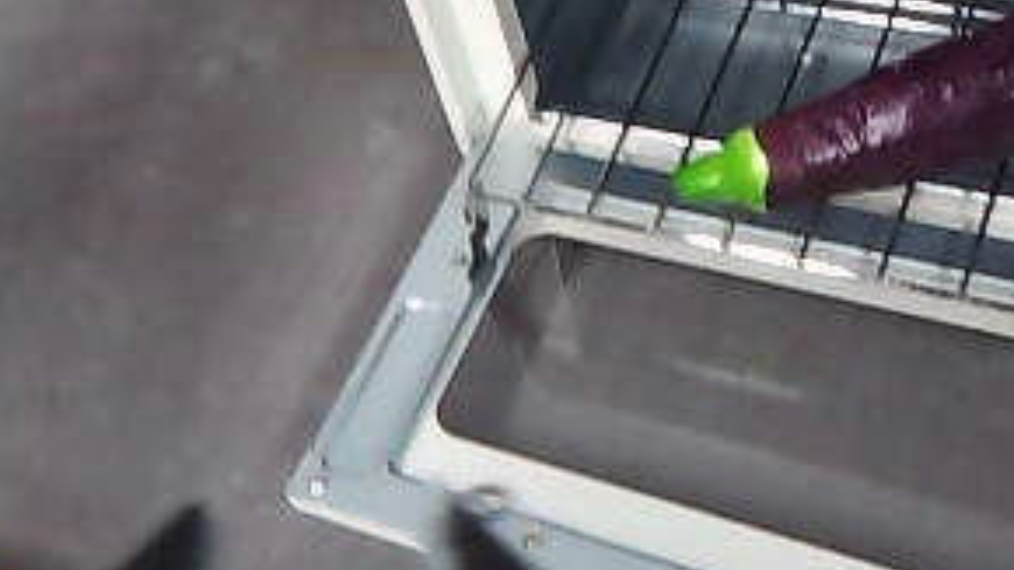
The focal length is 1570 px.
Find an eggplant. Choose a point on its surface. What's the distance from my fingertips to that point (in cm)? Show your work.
Where the fingertips would meet: at (330, 541), depth: about 13.4 cm
Eggplant: at (987, 85), depth: about 44.9 cm
Forward = object depth - fingertip depth = 44.9 - 13.4 = 31.5 cm
Right of the fingertips: about 18.6 cm
Down from the fingertips: about -6.9 cm
Straight-line distance = sqrt(forward^2 + right^2 + down^2) = sqrt(31.5^2 + 18.6^2 + (-6.9)^2) = 37.2 cm
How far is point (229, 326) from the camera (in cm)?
61.8
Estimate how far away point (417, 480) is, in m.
0.513
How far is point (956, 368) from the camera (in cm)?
52.8
